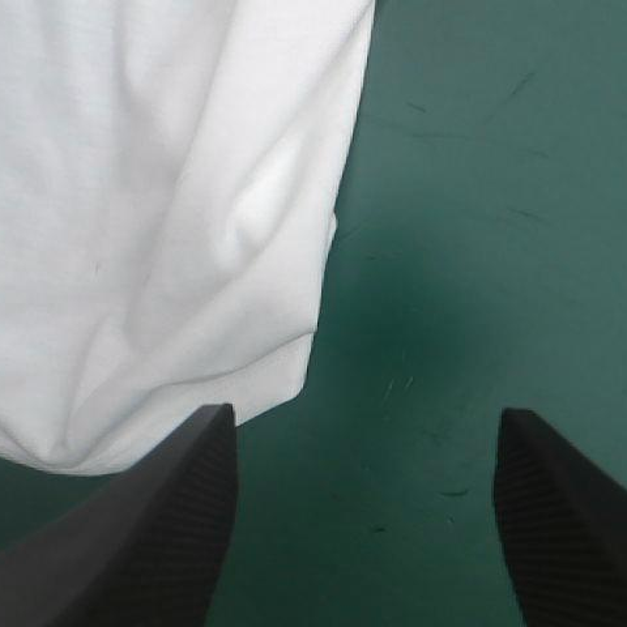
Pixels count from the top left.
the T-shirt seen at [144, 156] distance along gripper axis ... 0.12 m
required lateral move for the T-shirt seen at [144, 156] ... left
